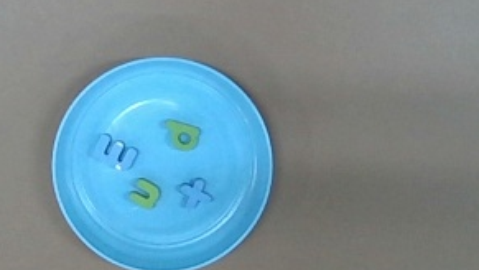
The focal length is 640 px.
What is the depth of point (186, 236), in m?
0.60
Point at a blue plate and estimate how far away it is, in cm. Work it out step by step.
Position in the image: (162, 163)
Edge pixels: (53, 166), (272, 166)
Size in the image = 272 - 53 = 219 px
Actual size ≈ 20.0 cm
Depth = focal length × actual size / size in the image = 640 × 20.0 / 219 = 58.4 cm
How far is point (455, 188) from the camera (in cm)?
61.5
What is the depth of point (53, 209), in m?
0.60
